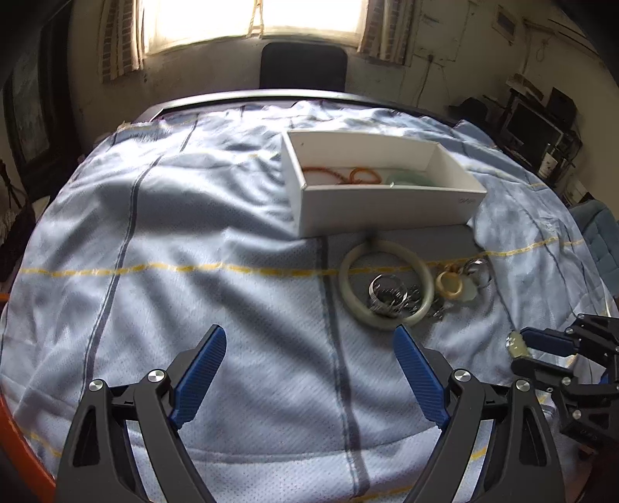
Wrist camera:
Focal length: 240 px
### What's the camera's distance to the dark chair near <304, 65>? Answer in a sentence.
The depth of the dark chair near <304, 65> is 85.5 centimeters.

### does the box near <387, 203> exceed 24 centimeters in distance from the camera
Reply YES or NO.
NO

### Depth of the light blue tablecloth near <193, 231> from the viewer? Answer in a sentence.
Along the camera's viewing axis, the light blue tablecloth near <193, 231> is 16.8 centimeters out.

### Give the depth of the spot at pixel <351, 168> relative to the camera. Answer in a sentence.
The distance from the camera to the spot at pixel <351, 168> is 24.1 centimeters.

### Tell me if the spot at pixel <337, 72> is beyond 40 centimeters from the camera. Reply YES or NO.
YES

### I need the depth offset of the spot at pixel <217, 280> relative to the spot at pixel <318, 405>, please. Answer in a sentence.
Measured from the camera, the spot at pixel <217, 280> sits behind the spot at pixel <318, 405> by 3.4 centimeters.

